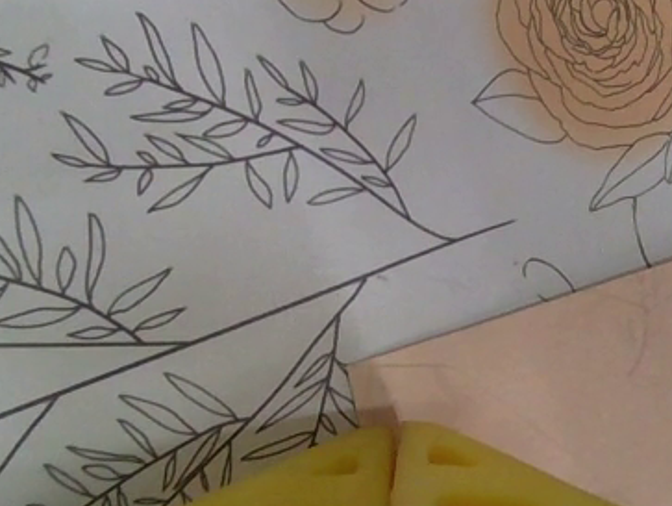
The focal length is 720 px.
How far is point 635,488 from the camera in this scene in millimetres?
108

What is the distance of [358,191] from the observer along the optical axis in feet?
0.319

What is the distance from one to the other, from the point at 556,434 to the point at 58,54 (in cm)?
8.4

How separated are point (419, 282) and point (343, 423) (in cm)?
2.1

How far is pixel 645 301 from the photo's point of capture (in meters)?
0.109

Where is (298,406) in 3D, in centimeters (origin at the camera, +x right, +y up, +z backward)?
(-0.5, -2.0, -9.5)

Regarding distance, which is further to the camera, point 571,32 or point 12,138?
point 571,32

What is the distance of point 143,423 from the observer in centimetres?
8.9

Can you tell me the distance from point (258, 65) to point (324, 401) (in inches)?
1.75

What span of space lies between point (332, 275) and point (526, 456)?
38mm

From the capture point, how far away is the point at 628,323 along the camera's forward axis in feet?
0.355

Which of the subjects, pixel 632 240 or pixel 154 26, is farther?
pixel 632 240

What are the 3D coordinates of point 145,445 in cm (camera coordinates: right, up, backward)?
(-2.3, -2.3, -8.9)

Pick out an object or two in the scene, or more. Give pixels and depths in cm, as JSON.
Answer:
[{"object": "envelope", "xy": [667, 364], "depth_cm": 11.0}]

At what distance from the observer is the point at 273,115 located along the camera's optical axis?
9.4cm

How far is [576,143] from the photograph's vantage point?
4.22 inches

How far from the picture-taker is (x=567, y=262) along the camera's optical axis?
10.6 centimetres

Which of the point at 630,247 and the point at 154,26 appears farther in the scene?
the point at 630,247
